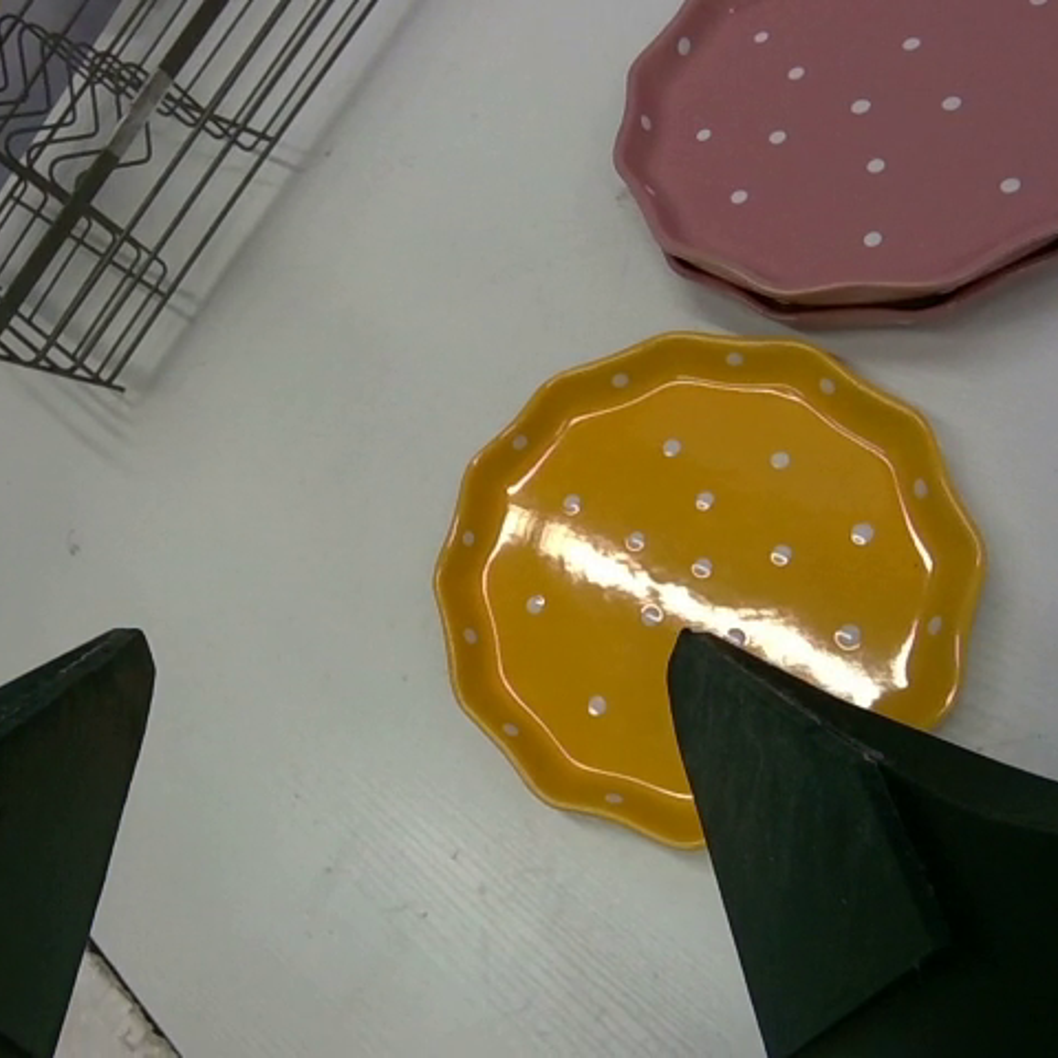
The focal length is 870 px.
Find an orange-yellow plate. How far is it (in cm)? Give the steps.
Location: (721, 574)
Endpoints: (456, 700), (940, 451)
Size in the image = sqrt((940 - 456)**2 + (700 - 451)**2) = 544 px
Actual size ~ 19.6 cm
Depth = focal length * actual size / size in the image = 870 * 19.6 / 544 = 31.3 cm
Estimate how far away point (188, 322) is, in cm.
51.3
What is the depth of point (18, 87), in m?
0.660
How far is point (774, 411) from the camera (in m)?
0.334
